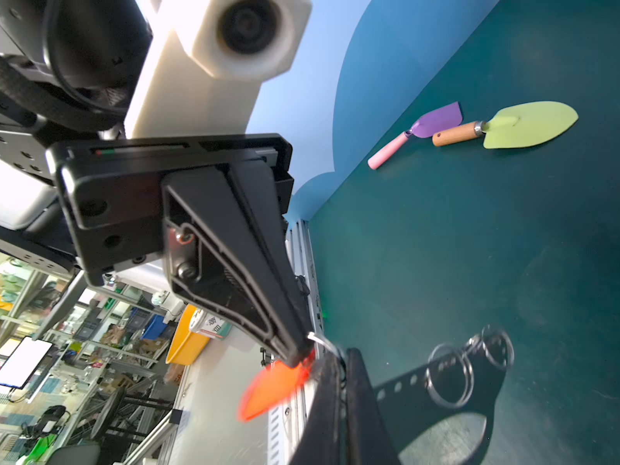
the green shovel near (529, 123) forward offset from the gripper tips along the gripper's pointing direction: 28.3 cm
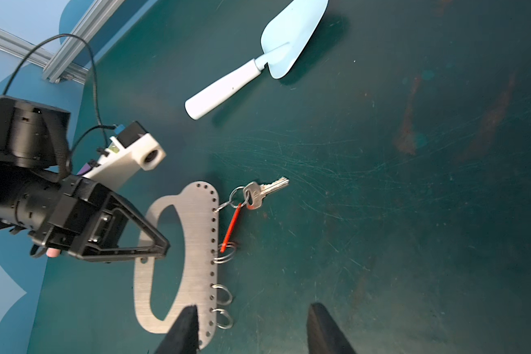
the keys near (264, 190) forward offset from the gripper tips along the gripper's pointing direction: 16.9 cm
